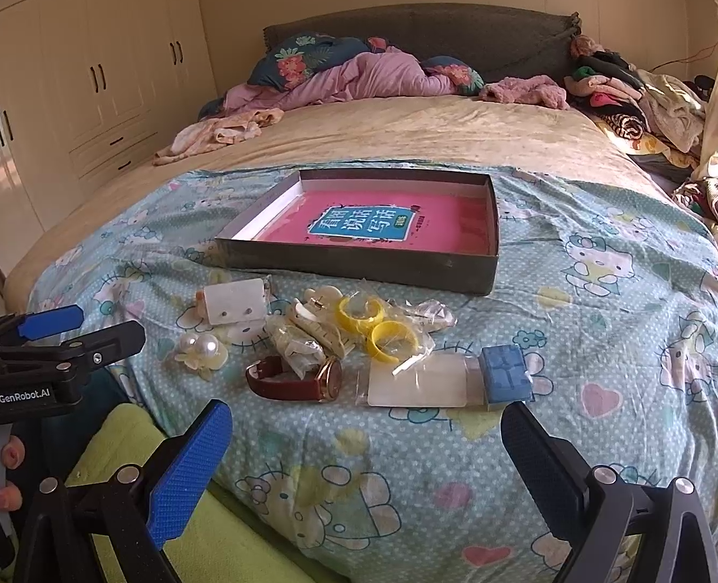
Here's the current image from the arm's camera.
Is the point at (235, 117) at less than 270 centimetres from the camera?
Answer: Yes.
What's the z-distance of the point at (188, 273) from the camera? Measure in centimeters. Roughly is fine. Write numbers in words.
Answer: Thirty-seven centimetres.
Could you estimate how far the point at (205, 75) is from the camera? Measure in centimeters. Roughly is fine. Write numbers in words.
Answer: Two hundred thirty-two centimetres.
